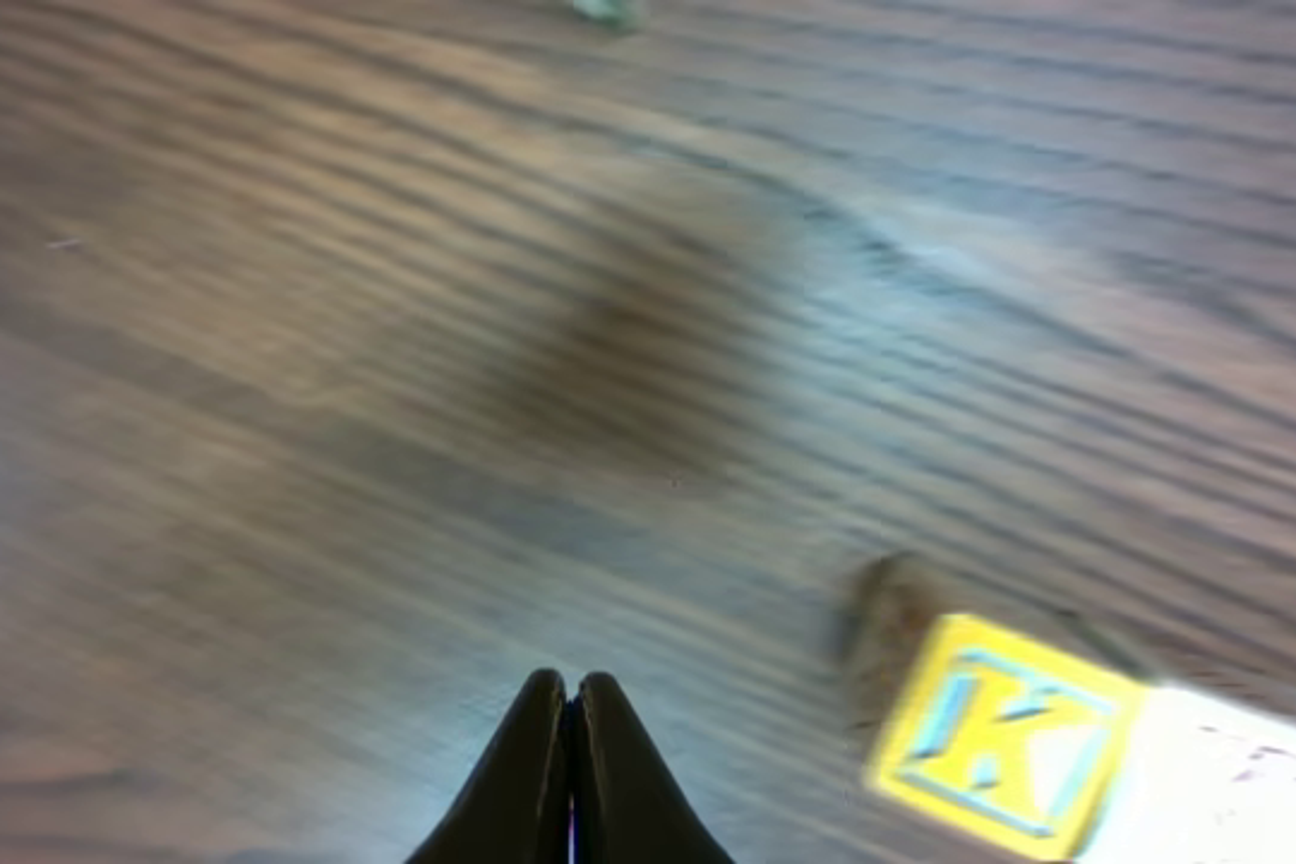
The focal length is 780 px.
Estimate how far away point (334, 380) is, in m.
0.153
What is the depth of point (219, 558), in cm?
16.1
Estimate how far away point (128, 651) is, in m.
0.167
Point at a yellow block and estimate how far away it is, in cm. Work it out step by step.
Pixel: (997, 754)
Edges: (902, 694), (1108, 780)
Apparent span = √((1108 - 902)² + (780 - 694)²) = 223 px
Actual span ≈ 3.0 cm
Depth = focal length × actual span / apparent span = 780 × 3.0 / 223 = 10.5 cm
